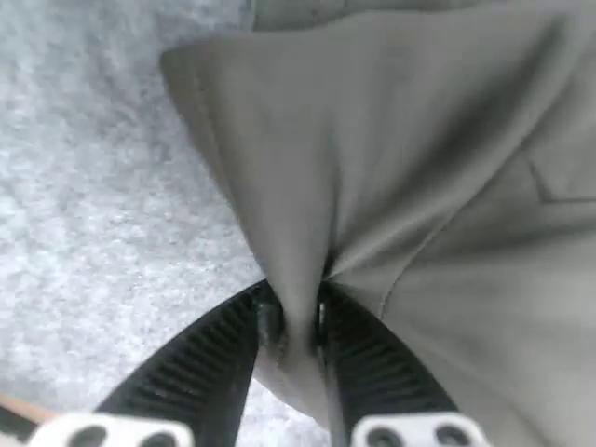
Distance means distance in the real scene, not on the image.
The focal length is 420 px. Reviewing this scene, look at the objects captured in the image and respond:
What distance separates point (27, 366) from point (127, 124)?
108 mm

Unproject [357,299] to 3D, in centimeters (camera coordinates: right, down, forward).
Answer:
(1.6, 2.4, 13.1)

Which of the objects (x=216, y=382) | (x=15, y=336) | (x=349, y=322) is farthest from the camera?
(x=15, y=336)

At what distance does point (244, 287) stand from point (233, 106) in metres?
0.06

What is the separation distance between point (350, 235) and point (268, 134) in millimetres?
37

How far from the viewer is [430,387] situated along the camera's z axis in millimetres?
87

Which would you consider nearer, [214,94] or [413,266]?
[214,94]

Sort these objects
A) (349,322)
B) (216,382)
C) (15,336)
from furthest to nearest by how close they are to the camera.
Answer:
1. (15,336)
2. (349,322)
3. (216,382)

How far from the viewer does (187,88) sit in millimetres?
96

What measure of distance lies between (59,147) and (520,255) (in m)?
0.12

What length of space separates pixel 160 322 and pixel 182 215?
44 millimetres

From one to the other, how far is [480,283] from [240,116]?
0.08 m

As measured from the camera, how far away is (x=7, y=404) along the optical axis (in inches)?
6.77

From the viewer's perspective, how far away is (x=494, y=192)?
11.0 cm

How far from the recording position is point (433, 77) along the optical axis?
95 millimetres

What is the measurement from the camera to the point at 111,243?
0.12 metres

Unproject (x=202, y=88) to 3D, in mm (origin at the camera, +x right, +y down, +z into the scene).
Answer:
(-23, -31, 95)

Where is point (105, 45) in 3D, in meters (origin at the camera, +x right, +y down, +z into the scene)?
(-0.044, -0.039, 0.092)

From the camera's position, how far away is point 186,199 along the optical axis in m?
0.11

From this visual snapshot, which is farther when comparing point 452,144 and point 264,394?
point 264,394

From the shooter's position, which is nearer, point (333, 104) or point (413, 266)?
point (333, 104)

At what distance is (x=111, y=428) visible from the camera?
0.07 m

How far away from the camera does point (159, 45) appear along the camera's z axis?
93 millimetres
